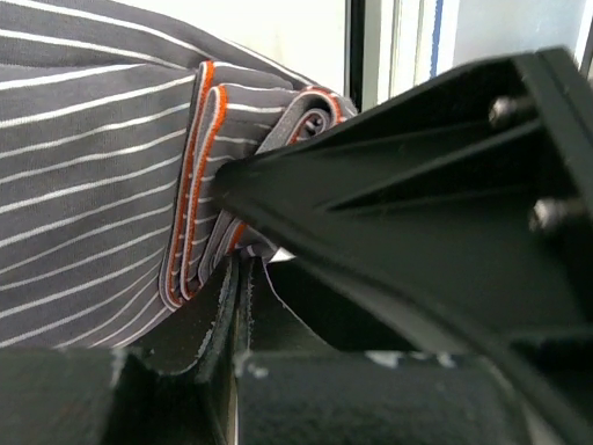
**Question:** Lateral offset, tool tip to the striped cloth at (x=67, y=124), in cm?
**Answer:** left 3.9

